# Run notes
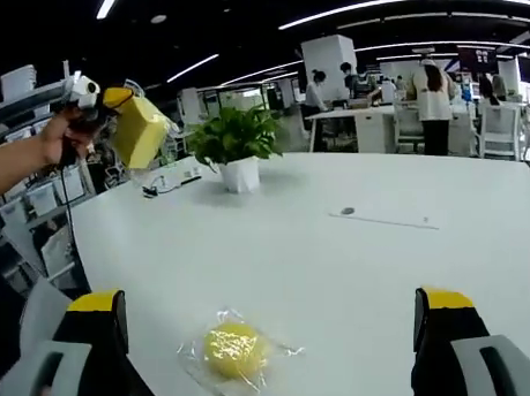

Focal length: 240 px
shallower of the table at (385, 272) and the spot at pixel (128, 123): the spot at pixel (128, 123)
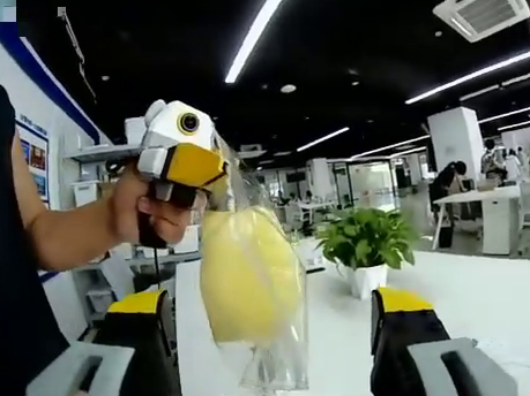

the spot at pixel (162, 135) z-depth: 222 millimetres
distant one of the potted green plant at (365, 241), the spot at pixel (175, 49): the spot at pixel (175, 49)
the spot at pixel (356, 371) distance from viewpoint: 409 millimetres
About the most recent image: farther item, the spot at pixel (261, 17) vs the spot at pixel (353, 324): the spot at pixel (261, 17)
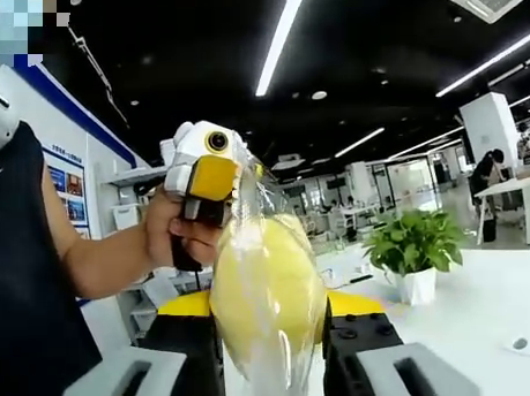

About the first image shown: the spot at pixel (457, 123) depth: 2073 millimetres
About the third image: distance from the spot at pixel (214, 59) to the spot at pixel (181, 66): 351 millimetres
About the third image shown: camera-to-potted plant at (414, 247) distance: 623 millimetres
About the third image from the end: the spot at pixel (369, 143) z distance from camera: 2999 millimetres
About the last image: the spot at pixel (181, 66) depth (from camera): 2150 millimetres
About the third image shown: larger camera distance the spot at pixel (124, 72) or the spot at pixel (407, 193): the spot at pixel (407, 193)
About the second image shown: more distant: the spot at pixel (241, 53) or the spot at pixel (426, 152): the spot at pixel (426, 152)
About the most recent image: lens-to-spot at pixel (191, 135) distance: 241 millimetres
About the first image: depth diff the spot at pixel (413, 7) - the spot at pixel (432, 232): 2281 millimetres
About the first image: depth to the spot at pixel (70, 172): 1678 millimetres
